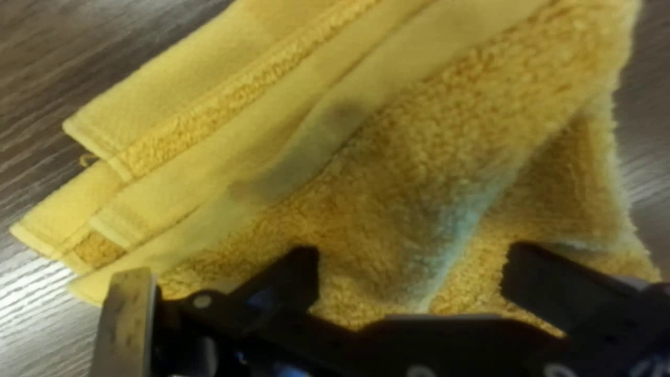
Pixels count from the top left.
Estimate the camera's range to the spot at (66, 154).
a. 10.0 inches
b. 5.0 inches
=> b
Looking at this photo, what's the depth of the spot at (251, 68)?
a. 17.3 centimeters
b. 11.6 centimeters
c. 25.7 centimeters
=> b
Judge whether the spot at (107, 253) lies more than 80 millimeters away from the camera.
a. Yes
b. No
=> a
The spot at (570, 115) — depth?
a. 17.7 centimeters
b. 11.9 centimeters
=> b
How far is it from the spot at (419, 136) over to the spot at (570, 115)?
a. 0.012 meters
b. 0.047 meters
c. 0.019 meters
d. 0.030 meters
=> b
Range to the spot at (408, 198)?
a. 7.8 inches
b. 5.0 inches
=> b
